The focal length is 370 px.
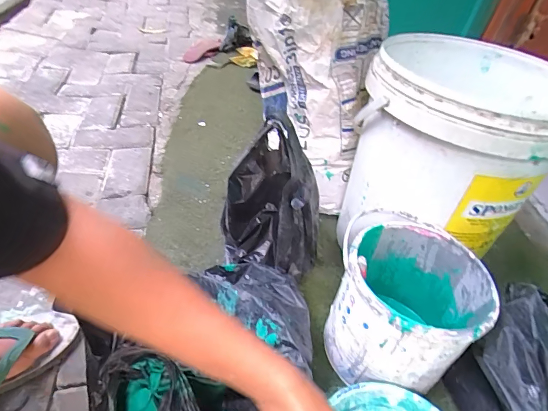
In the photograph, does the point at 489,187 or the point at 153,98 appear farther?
the point at 153,98

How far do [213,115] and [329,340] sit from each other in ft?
2.610

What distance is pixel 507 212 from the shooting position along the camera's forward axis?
0.537 meters

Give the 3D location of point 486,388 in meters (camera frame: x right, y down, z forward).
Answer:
(0.281, 0.242, 0.484)

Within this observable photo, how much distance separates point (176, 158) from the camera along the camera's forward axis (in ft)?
3.139

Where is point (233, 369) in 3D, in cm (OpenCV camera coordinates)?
(-3.0, 12.1, 26.9)

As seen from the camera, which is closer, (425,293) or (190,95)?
(425,293)

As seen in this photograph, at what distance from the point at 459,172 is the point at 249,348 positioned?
0.363 m

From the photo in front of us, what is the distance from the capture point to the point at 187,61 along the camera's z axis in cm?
154.2

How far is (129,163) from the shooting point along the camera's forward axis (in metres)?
0.935

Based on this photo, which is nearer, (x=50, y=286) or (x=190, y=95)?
(x=50, y=286)

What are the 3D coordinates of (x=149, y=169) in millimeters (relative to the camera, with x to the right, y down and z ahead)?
(-316, -92, 929)

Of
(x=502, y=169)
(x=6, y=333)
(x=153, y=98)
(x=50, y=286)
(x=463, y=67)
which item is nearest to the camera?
(x=50, y=286)

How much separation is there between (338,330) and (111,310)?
0.340 m

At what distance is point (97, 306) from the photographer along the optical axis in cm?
27.1

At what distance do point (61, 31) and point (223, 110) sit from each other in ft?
3.360

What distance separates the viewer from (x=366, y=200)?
618 millimetres

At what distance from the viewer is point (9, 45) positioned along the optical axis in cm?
141.8

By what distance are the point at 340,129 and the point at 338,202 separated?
0.159 meters

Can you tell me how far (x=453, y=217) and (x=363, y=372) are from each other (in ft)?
0.828

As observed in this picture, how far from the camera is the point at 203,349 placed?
0.882ft

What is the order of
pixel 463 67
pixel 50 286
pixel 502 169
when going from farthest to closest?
pixel 463 67, pixel 502 169, pixel 50 286

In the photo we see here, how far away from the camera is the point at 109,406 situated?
0.376 metres
